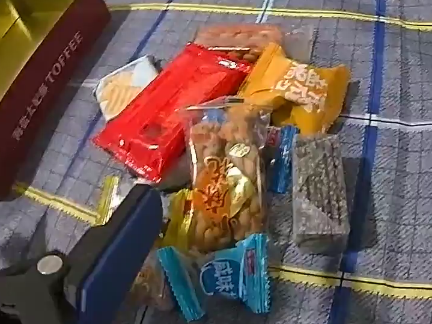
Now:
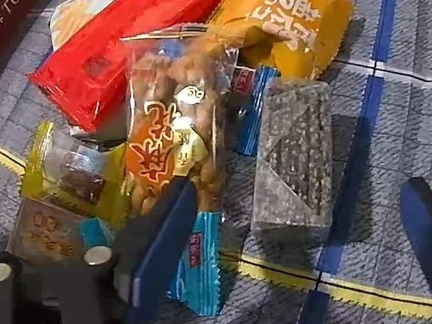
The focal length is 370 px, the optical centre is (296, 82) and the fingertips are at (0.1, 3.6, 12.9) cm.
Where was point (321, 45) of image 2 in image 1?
[329, 106]
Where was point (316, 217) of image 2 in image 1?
[338, 227]
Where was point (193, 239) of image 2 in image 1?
[249, 254]
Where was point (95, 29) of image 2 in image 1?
[146, 101]
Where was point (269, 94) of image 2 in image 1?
[295, 146]
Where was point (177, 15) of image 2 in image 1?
[214, 88]
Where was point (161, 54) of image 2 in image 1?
[208, 120]
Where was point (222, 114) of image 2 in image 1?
[262, 163]
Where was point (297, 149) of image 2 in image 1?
[320, 182]
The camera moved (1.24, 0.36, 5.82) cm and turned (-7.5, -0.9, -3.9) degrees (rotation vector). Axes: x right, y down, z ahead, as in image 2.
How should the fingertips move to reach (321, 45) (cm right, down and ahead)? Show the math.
Same point in image 1: (329, 106)
Lens distortion: small
With the camera's turn undone = (329, 106) rotated by (7.5, 0.9, 3.9) degrees = (335, 60)
Disparity in y = 60 − 45 = 15 px
Pixels from centre = 60 − 82 = -22 px
Depth = (focal length × move down − pixels from centre × move ahead) / disparity = (370 × 0.36 − (-22) × 5.82) / 15 = (133.2 − (-128.04)) / 15 = 261.24 / 15 = 17.4 cm
Right of the camera = (x − centre x) × depth / focal length = (321 − 296) × 17.4 / 370 = 1.2 cm
Down from the camera = (y − centre y) × depth / focal length = (45 − 82) × 17.4 / 370 = -1.7 cm
From the fingertips = (right, down, depth) − fingertips = (1.2, -1.7, 17.4) − (0.1, 3.6, 12.9) = (1.1, -5.3, 4.5) cm
Would closing now pinch that exact spot? no
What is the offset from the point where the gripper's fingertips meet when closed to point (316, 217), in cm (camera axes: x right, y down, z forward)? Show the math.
Same point in image 1: (338, 227)
Lens distortion: too large to triangulate
Estimated depth ≈ 11.7 cm
Right of the camera ≈ 0.6 cm
Down from the camera ≈ 4.5 cm
From the fingertips = (right, down, depth) − fingertips = (0.6, 4.5, 11.7) − (0.1, 3.6, 12.9) = (0.5, 0.9, -1.2) cm
Would closing now pinch that exact spot? yes
